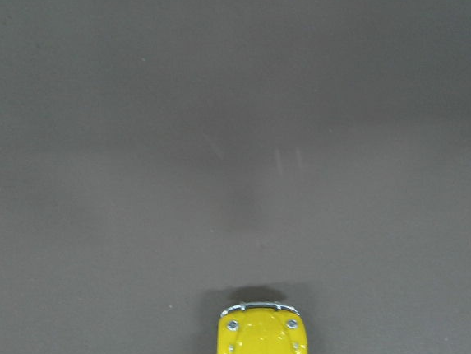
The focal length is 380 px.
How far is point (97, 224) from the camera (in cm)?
20.9
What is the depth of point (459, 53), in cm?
22.2
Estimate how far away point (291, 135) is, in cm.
21.6
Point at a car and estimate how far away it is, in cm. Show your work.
Position in the image: (262, 346)
Endpoints: (216, 342), (307, 342)
Size in the image = 307 − 216 = 91 px
Real size ≈ 4.8 cm
Depth = focal length × real size / size in the image = 380 × 4.8 / 91 = 20.0 cm
